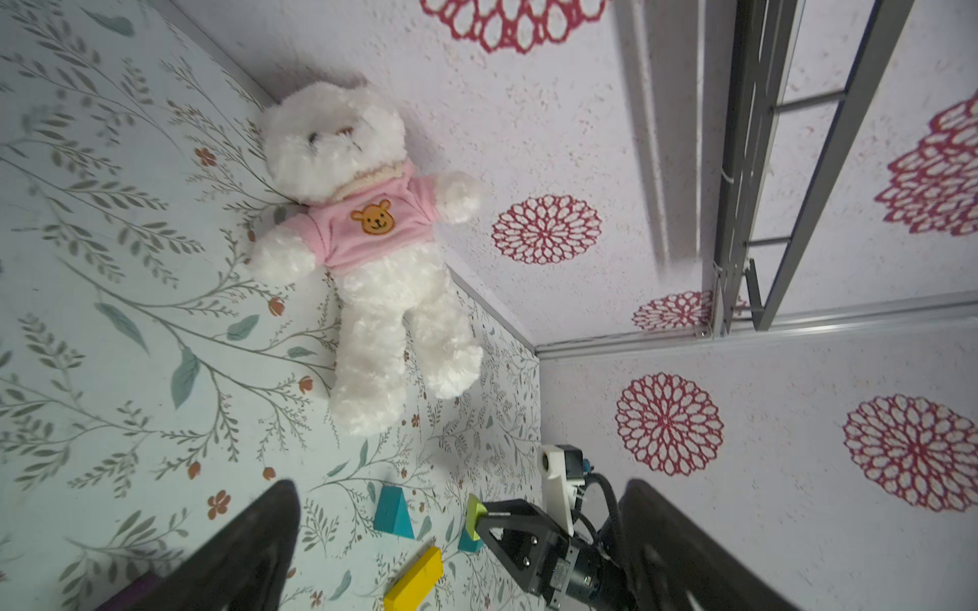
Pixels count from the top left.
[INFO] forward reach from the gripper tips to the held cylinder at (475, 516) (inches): 7
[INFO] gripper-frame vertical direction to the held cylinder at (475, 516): down
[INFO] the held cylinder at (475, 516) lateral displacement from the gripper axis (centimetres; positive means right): 1
